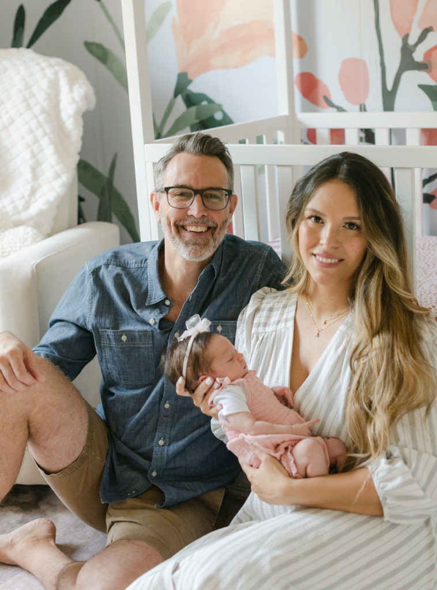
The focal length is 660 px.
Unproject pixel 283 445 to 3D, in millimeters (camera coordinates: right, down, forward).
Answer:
(125, 289, 1262)

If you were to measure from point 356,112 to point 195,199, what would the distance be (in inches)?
50.1

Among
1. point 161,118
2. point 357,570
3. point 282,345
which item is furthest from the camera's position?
point 161,118

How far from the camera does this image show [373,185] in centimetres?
133

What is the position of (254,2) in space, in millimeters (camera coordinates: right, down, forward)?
(147, -1193, 2686)

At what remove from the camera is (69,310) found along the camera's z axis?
166 cm

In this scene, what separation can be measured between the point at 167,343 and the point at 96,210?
5.58ft

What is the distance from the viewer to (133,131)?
1.94 meters

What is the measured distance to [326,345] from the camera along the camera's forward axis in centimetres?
138

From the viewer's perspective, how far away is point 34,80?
240 cm

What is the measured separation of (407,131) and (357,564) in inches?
69.8

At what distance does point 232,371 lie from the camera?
128cm

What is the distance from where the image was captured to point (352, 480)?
1.20m

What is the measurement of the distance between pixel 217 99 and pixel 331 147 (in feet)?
4.86

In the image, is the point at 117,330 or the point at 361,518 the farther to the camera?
the point at 117,330

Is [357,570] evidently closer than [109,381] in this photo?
Yes

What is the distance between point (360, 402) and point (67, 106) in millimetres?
1621

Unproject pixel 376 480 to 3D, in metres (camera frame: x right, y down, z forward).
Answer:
(0.28, 0.33, 1.18)

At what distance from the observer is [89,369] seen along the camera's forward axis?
2105mm

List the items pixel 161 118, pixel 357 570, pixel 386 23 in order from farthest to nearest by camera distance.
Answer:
pixel 161 118 → pixel 386 23 → pixel 357 570

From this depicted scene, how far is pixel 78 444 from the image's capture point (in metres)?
1.58

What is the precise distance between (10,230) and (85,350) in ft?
2.40

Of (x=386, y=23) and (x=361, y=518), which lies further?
(x=386, y=23)
